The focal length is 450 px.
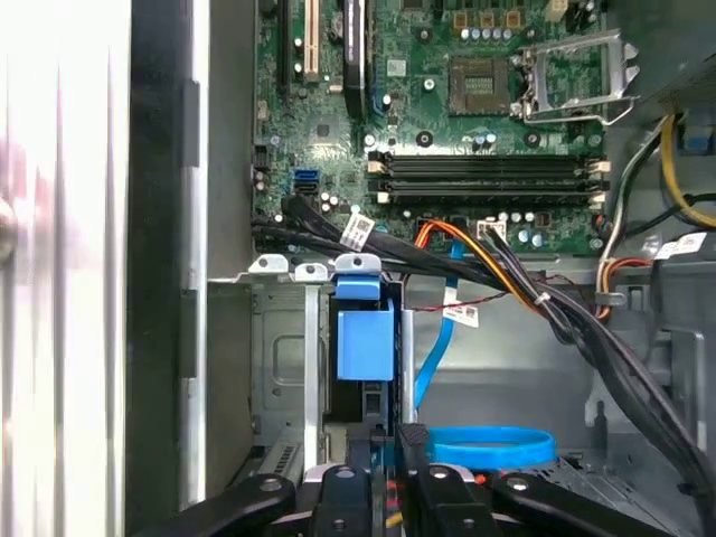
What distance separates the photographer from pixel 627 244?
31.3 cm

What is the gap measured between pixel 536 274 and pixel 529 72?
5.52 inches

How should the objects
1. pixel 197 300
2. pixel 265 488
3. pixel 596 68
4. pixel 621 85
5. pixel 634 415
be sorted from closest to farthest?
pixel 265 488, pixel 197 300, pixel 634 415, pixel 621 85, pixel 596 68

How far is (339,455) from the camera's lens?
172 mm

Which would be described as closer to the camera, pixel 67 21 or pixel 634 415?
pixel 634 415

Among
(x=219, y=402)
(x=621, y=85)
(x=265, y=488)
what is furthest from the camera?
(x=621, y=85)

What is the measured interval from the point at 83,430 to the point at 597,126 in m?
0.435

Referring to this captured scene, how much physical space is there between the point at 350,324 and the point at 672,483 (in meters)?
0.217

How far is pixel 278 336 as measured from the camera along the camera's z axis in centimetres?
32.4

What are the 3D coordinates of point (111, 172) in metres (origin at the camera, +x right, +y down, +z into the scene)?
(-0.186, -0.077, 0.336)

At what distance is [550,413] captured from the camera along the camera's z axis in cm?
32.0

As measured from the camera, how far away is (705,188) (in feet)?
1.027

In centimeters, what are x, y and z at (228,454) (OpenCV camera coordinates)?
(-7.3, 10.5, 25.6)

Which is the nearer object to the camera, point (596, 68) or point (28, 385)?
point (596, 68)

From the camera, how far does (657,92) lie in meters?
0.263

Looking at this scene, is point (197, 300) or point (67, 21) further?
point (67, 21)

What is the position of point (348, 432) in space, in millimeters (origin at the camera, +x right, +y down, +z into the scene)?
(-3, 60, 167)

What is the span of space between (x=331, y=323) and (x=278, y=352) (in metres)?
0.164

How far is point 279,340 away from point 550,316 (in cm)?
18.4

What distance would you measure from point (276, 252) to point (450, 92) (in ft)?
0.542

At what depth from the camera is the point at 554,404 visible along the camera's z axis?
0.320 m

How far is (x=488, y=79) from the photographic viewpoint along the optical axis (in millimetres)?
309

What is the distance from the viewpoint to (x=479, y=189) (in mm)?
294
